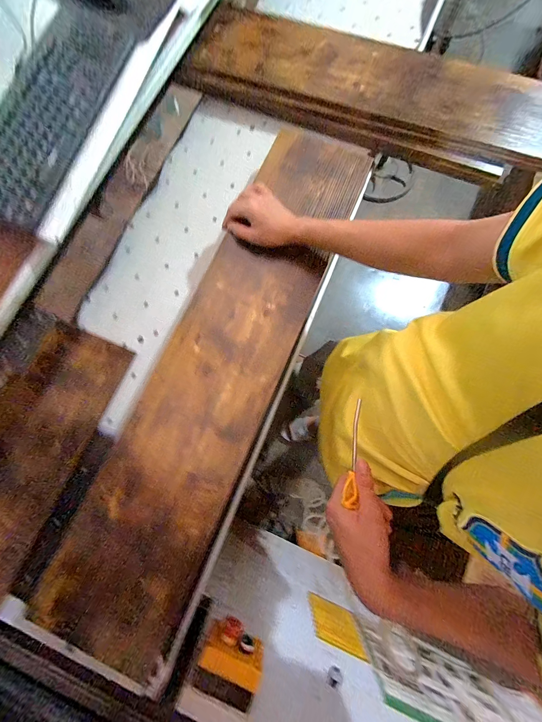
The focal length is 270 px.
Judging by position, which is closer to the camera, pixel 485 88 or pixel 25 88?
pixel 25 88

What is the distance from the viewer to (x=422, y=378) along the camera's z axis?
0.356 m

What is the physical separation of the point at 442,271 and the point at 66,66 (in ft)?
2.376

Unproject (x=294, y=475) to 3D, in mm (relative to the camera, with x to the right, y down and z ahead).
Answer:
(120, 575, 1360)

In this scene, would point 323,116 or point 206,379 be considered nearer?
point 206,379

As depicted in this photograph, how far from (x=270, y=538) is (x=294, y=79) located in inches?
58.10

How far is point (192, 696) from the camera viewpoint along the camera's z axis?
457 millimetres

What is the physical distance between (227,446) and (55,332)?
16.83 inches

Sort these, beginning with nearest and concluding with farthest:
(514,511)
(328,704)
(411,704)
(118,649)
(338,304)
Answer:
1. (514,511)
2. (118,649)
3. (328,704)
4. (411,704)
5. (338,304)

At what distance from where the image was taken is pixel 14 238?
482mm

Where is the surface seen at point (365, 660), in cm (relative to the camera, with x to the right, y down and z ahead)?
(23.7, 75.4, 68.4)

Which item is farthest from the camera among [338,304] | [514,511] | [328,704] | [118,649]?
[338,304]

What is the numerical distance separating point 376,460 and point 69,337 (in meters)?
0.632

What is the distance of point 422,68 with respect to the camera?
63.3 cm

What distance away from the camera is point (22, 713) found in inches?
16.19

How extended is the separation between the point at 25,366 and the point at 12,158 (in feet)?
1.164

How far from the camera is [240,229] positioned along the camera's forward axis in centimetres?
52.5

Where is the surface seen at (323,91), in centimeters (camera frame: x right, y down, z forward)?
(12.1, -61.9, 62.5)

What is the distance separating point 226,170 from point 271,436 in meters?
1.130

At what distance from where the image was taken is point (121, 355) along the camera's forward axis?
0.563 meters

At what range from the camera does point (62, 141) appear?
467 mm

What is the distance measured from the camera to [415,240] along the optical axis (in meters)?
0.403

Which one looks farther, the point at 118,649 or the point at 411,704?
the point at 411,704
